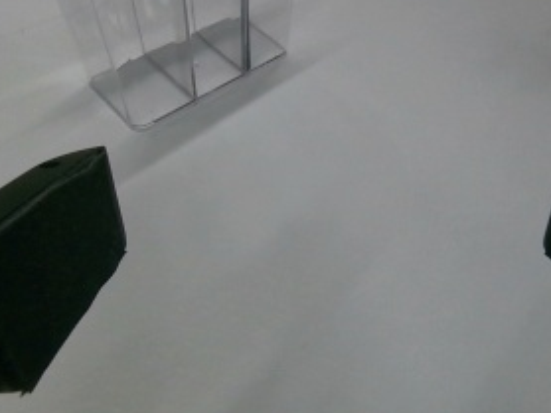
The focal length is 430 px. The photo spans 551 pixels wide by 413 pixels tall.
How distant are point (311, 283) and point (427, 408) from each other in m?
0.077

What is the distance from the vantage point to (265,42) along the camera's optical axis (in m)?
0.287

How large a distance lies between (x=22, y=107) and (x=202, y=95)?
10.6 centimetres

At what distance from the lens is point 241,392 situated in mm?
187

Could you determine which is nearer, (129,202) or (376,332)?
(376,332)

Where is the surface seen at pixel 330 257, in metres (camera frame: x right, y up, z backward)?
(0.029, -0.027, -0.224)

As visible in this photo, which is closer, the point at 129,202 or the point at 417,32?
the point at 129,202

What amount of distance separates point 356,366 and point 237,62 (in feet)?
0.648

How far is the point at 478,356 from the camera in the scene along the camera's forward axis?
0.198 metres

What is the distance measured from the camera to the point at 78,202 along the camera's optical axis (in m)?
0.075

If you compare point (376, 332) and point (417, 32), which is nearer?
point (376, 332)

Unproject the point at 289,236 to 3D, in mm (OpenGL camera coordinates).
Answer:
(8, -16, -230)

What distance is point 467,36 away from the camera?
0.341m

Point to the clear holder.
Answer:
[178,42]

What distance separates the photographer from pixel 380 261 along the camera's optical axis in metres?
0.224

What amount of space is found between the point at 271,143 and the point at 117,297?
4.85 inches

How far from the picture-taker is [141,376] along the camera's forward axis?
0.189m

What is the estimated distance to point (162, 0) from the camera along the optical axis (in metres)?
0.212
